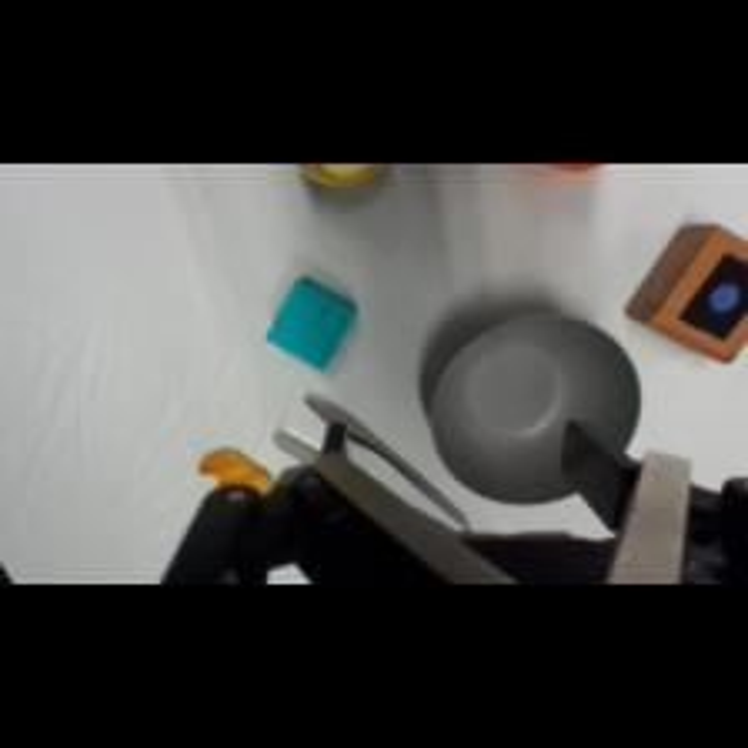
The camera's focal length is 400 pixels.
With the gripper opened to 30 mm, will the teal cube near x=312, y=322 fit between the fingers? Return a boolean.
false

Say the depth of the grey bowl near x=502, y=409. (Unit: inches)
That's 15.8 in.

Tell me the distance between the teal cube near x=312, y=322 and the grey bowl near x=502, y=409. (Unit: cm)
It's about 20.6 cm.

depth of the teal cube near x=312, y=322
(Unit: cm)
33.0 cm or so.

